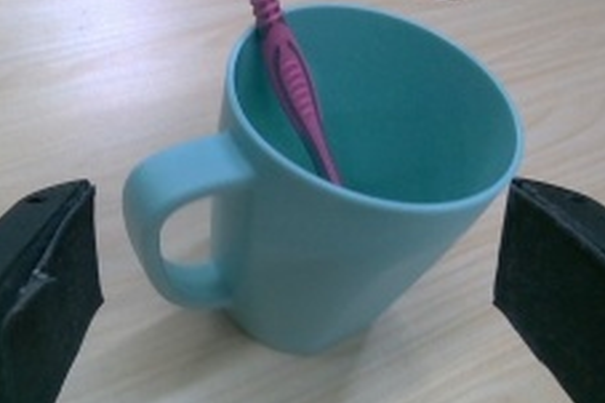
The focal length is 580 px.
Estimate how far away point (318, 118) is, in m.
0.183
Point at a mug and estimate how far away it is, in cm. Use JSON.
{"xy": [371, 220], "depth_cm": 14.2}
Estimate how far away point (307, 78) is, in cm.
18.1
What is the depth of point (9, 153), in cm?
25.6
